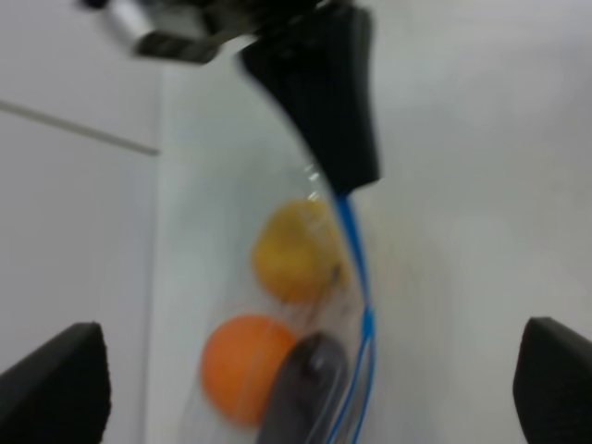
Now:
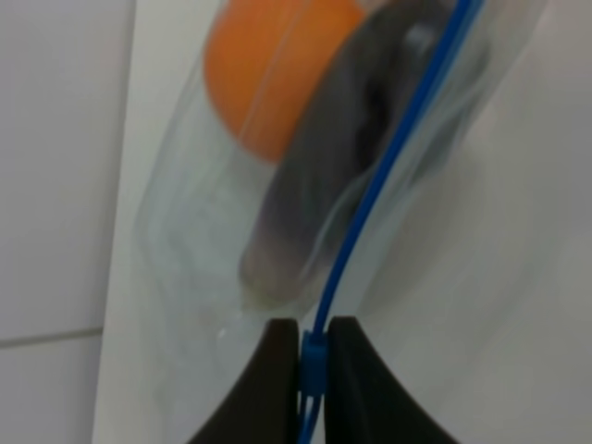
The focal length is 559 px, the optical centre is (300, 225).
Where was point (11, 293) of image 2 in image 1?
out of view
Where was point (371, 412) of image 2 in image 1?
on the gripper
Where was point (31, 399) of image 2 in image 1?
out of view
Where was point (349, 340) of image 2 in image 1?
on the gripper
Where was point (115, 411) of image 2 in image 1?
out of view
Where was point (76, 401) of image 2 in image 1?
out of view
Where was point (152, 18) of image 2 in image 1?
[140, 383]
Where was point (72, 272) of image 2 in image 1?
out of view
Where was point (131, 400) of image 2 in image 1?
out of view
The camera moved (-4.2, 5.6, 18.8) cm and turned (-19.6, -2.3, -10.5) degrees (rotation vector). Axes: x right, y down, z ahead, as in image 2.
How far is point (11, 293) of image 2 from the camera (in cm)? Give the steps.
Match in image 1: out of view, so can't triangulate
Depth ≈ 35.8 cm
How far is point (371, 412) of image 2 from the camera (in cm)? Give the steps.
Match in image 1: it moves with the camera, so can't triangulate
Depth ≈ 8.5 cm
